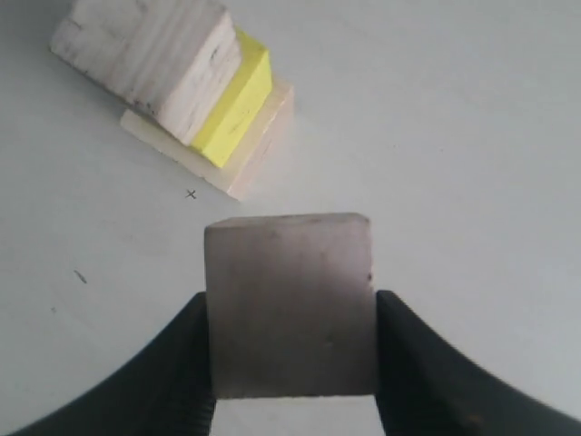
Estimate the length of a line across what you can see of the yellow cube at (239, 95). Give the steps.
Actual span ≈ 7.0 cm
Opposite edges: (213, 163), (260, 44)
Span in pixels = √((260 - 213)² + (163 - 44)²) = 128 px
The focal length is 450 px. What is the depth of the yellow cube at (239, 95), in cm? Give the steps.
Depth = focal length × actual span / span in pixels = 450 × 7.0 / 128 = 24.6 cm
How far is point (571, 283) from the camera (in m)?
0.351
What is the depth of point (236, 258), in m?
0.102
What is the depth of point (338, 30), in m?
0.363
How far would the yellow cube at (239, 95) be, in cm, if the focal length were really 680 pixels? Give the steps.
Depth = focal length × actual span / span in pixels = 680 × 7.0 / 128 = 37.2 cm
